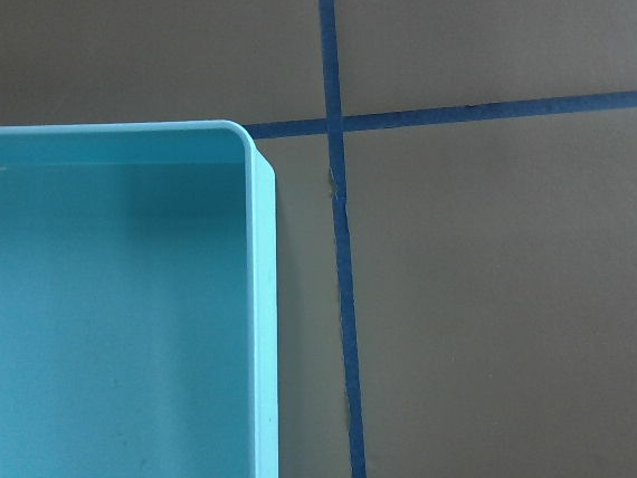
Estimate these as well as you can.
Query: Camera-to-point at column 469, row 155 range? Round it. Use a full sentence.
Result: The camera sees the point at column 469, row 155 at a depth of 0.34 m.
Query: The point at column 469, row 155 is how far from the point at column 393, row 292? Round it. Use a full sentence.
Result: Going straight from the point at column 393, row 292 to the point at column 469, row 155 covers 0.10 m.
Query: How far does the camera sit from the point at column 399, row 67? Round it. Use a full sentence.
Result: Seen from the camera, the point at column 399, row 67 lies at a depth of 0.34 m.
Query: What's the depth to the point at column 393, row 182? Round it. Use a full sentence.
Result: The distance from the camera to the point at column 393, row 182 is 0.34 m.
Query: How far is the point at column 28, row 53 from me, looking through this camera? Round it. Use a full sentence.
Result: Relative to the camera, the point at column 28, row 53 sits at a depth of 0.37 m.
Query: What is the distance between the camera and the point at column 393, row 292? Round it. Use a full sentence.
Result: The picture puts the point at column 393, row 292 at a depth of 0.35 m.
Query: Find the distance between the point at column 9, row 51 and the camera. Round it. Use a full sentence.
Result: The depth at the point at column 9, row 51 is 0.37 m.
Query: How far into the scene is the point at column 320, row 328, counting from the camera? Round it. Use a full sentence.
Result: The point at column 320, row 328 is at a depth of 0.36 m.
